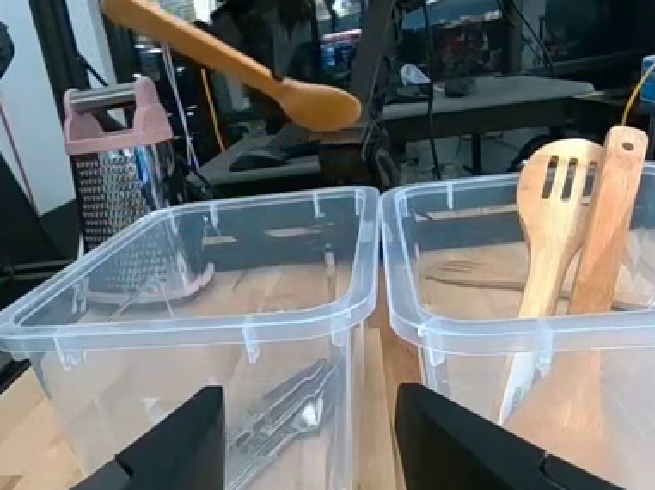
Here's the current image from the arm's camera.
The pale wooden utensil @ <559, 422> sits 0.15 metres from the gripper's fingertips.
